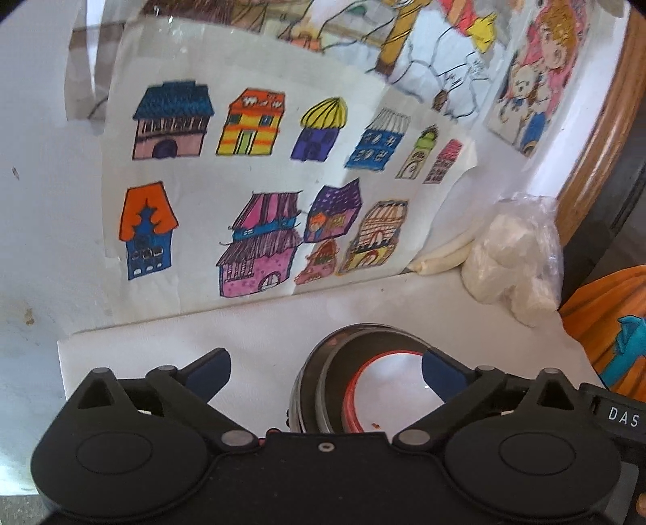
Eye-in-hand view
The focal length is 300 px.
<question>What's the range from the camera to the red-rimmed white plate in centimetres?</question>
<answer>19.9 cm.</answer>
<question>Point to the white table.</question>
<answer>(x=170, y=347)</answer>
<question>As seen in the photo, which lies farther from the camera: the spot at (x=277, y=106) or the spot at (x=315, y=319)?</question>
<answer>The spot at (x=315, y=319).</answer>
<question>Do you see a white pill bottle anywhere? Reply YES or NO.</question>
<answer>NO.</answer>
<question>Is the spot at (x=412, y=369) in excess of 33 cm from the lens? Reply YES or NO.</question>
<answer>NO.</answer>
